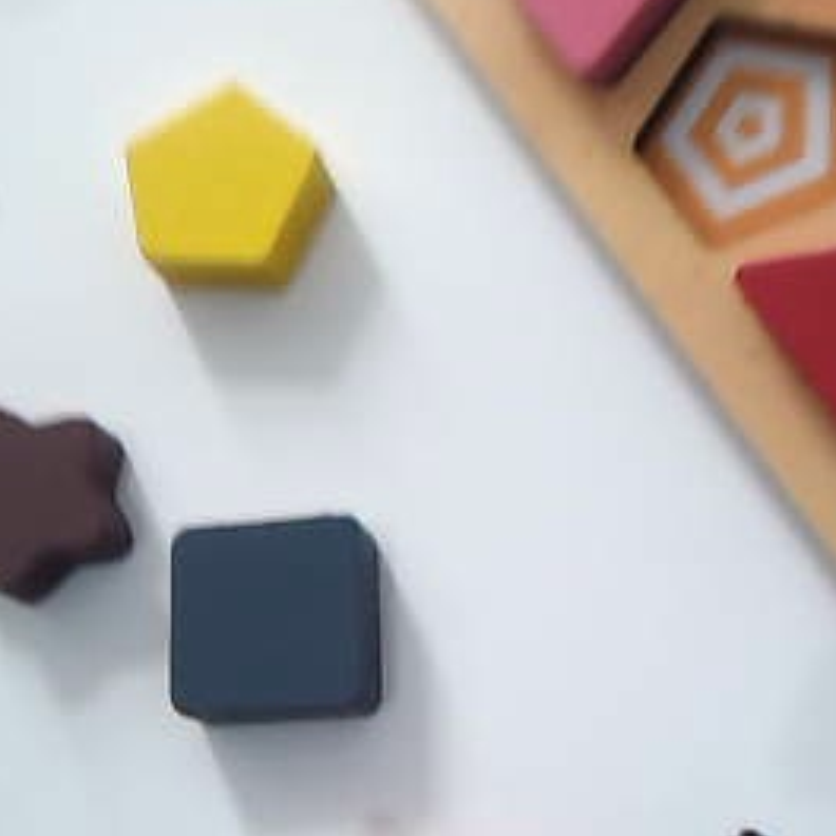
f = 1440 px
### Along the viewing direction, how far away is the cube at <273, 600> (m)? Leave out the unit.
0.229

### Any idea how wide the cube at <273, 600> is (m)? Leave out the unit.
0.034

